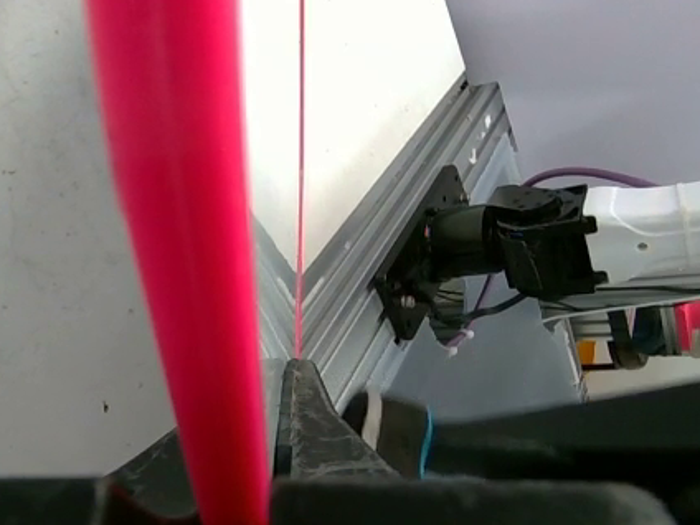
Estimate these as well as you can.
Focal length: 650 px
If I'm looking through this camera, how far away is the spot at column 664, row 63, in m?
0.722 m
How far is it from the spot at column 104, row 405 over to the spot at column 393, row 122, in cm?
37.3 cm
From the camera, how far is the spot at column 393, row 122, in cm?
58.0 cm
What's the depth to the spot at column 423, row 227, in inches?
23.2 in
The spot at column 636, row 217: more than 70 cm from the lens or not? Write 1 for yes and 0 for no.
0
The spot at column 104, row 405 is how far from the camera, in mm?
299 mm
